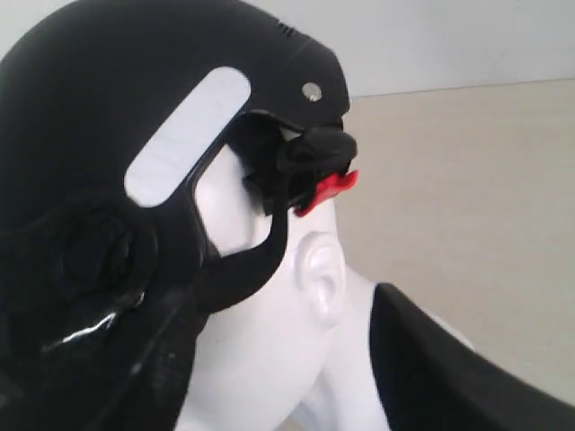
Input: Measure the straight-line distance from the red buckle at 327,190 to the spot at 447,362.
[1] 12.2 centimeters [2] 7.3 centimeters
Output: 1
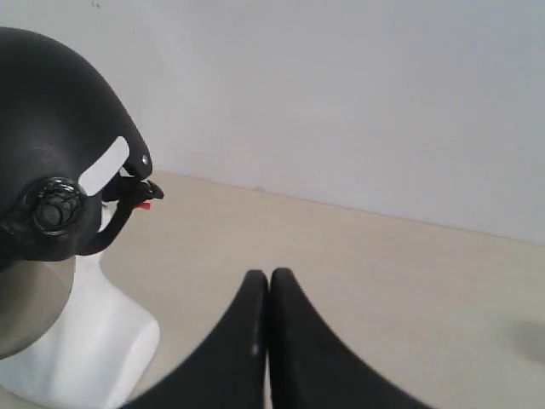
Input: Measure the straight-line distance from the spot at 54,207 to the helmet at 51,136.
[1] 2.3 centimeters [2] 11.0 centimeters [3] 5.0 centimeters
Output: 3
